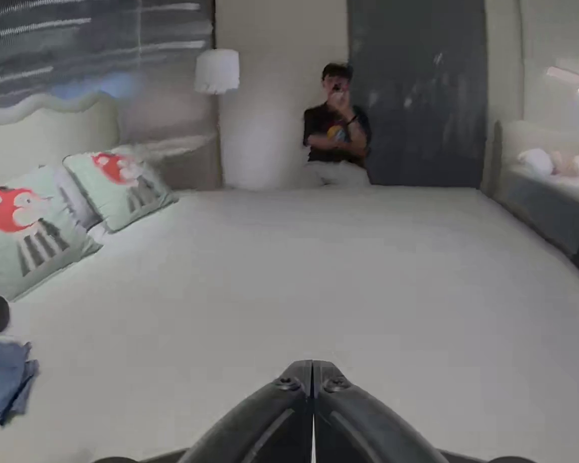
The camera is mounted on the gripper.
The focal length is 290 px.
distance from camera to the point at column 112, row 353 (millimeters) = 396
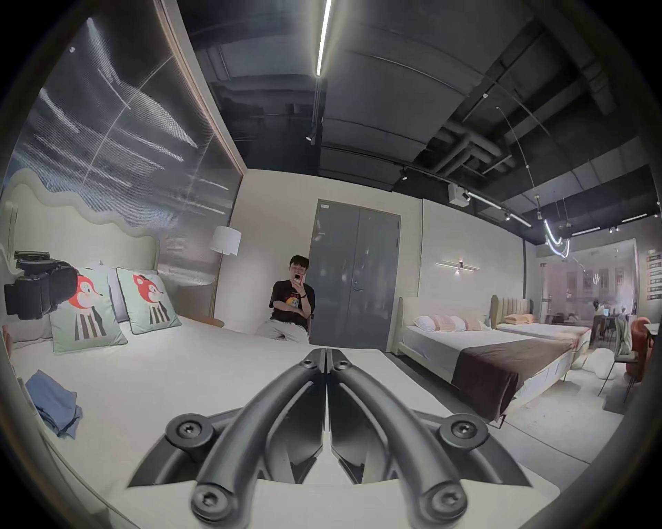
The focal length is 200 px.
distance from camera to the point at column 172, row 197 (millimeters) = 1409
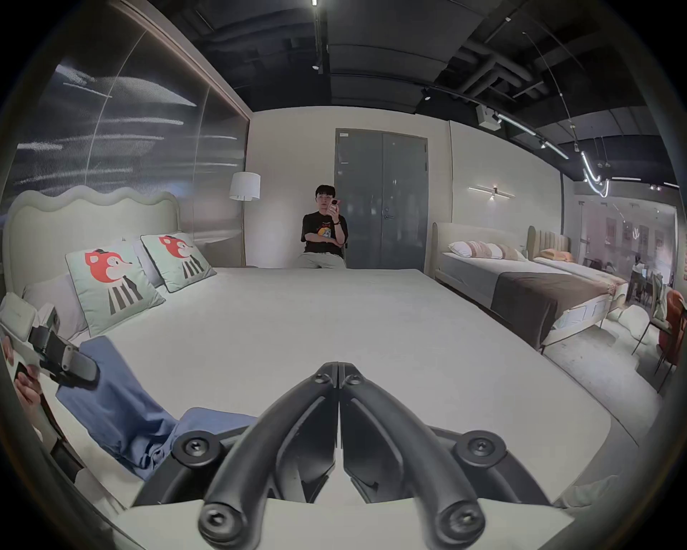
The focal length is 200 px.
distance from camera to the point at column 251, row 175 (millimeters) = 1954
